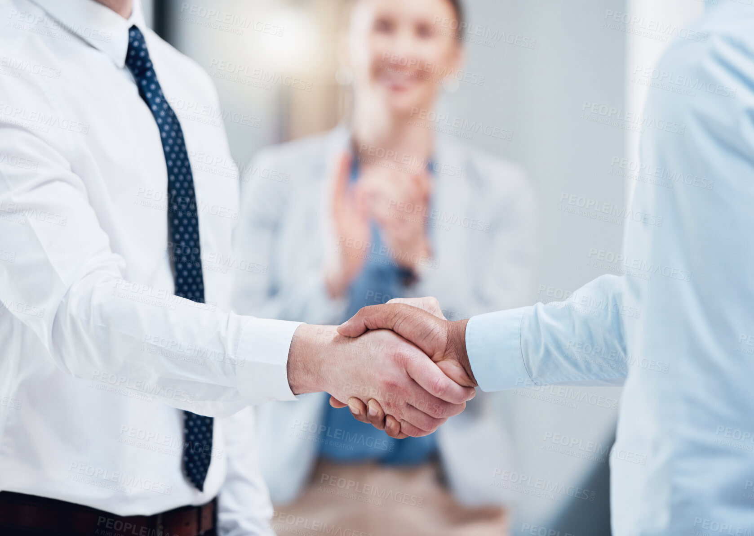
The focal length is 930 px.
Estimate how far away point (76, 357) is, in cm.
80.2
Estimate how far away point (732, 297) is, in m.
0.664
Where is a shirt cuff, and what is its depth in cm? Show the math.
Location: (265, 360)
Endpoints: (262, 403), (268, 319)
Size in pixels = sqrt((268 - 262)^2 + (403 - 319)^2) = 84 px
True size: about 7.6 cm
Distance from the camera = focal length * true size / size in pixels = 930 * 7.6 / 84 = 84.1 cm
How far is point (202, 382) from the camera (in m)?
0.828
